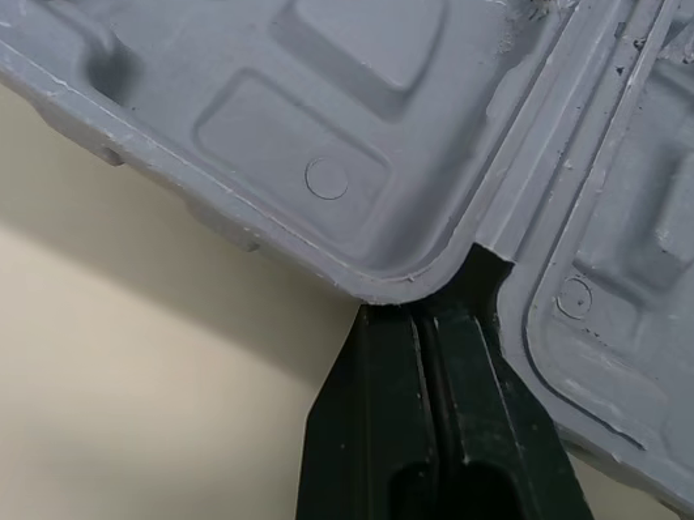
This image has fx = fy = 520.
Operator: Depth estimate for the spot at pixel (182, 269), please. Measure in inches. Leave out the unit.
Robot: 3.6
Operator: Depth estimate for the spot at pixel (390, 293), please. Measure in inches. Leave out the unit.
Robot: 2.7
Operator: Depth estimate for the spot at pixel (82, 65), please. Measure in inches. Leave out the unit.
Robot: 2.9
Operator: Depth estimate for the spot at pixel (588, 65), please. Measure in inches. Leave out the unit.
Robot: 3.6
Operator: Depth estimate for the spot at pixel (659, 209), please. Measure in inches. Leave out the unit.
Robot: 3.9
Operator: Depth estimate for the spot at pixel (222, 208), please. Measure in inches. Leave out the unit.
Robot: 2.8
